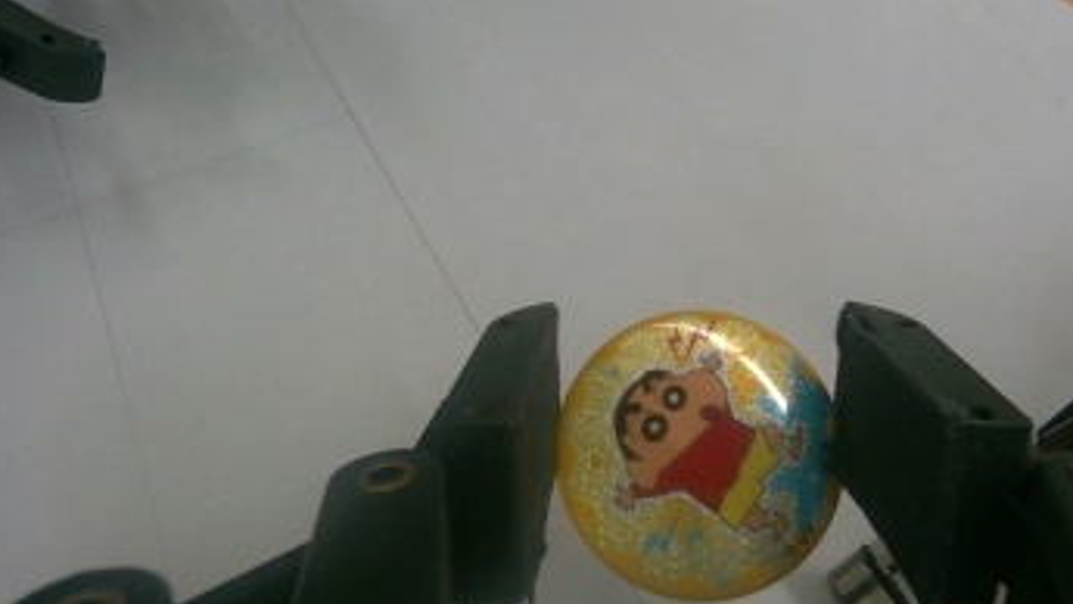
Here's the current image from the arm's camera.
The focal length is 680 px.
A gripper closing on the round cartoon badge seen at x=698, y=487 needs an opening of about 3.3 centimetres.
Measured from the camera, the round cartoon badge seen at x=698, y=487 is 8.3 centimetres away.
